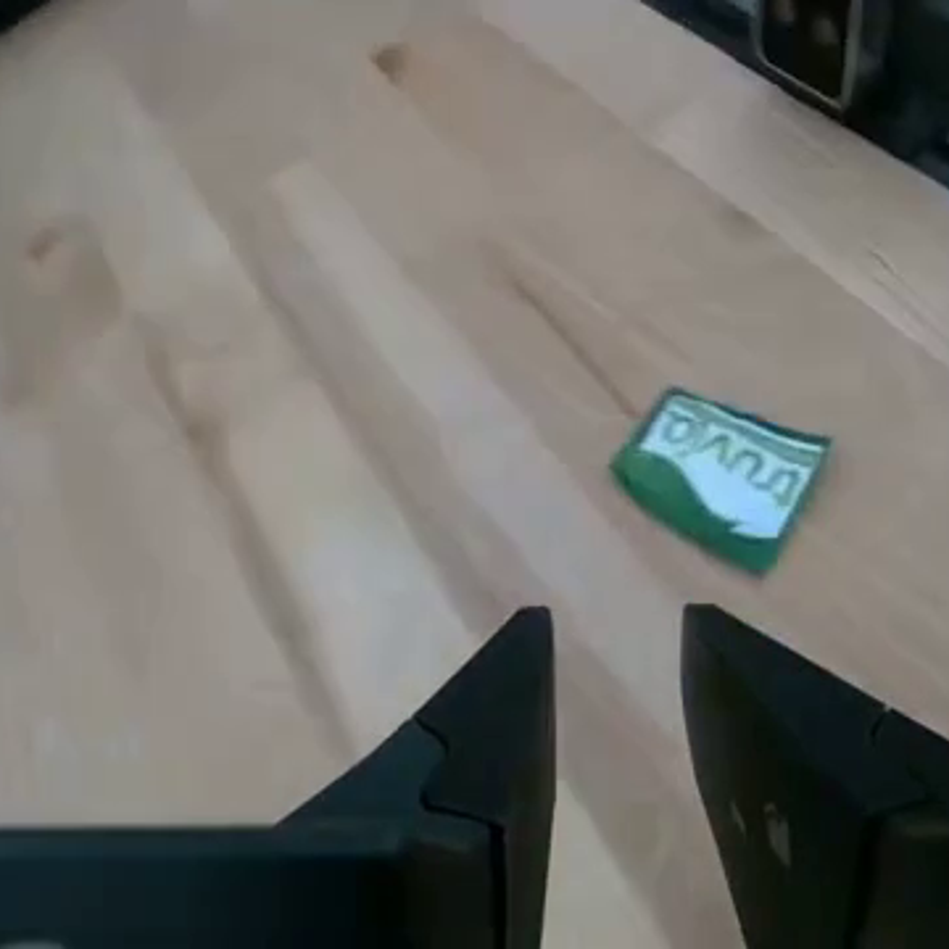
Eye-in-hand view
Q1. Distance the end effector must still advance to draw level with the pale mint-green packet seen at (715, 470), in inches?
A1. about 4.6 inches

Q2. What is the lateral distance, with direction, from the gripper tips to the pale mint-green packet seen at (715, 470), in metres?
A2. right: 0.038 metres

